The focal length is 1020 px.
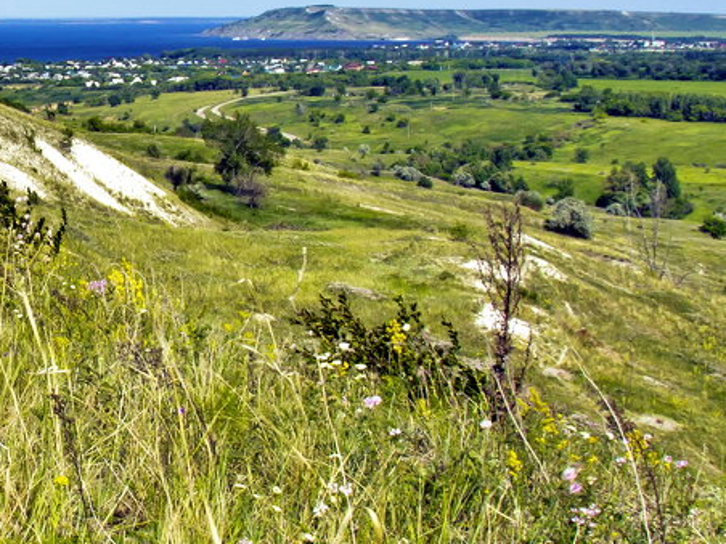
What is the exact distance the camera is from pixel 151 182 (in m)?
54.5

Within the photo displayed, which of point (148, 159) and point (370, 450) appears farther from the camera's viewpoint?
point (148, 159)

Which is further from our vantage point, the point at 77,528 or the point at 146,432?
the point at 146,432

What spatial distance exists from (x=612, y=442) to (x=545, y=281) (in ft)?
132

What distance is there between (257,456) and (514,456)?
3.25ft

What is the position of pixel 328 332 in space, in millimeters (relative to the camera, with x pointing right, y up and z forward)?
(-337, -546, 9354)

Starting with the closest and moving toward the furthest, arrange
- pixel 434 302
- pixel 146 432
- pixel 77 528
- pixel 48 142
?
pixel 77 528
pixel 146 432
pixel 434 302
pixel 48 142

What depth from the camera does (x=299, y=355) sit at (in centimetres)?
547

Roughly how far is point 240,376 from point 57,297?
1332 mm

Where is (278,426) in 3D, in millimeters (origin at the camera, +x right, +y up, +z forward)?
(-326, -575, 3871)

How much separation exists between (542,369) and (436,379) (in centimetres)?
2446

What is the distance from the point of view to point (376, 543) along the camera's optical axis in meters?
2.97

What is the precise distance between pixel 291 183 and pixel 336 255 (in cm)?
3479

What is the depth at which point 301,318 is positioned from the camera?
1070cm

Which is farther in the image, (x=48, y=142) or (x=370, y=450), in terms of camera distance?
(x=48, y=142)

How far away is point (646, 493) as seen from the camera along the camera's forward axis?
4.42 m

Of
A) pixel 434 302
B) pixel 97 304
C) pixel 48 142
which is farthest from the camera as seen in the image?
pixel 48 142

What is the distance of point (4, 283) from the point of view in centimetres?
482

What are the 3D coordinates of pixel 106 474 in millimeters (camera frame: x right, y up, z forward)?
(-832, -653, 3276)

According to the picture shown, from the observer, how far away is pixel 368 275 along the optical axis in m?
35.5

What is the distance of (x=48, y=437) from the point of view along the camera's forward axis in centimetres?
326

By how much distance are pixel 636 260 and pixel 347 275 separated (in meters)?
51.5

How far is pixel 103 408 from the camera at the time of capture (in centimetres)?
372
